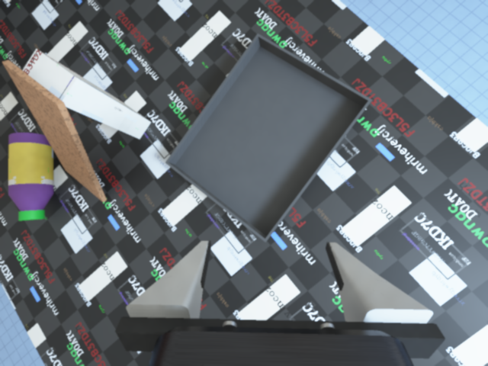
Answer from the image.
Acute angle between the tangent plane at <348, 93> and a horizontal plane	88 deg
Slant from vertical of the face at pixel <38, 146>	22 deg
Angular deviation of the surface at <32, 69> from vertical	90 deg
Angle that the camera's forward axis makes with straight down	12 deg
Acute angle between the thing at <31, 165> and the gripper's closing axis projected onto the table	84 deg
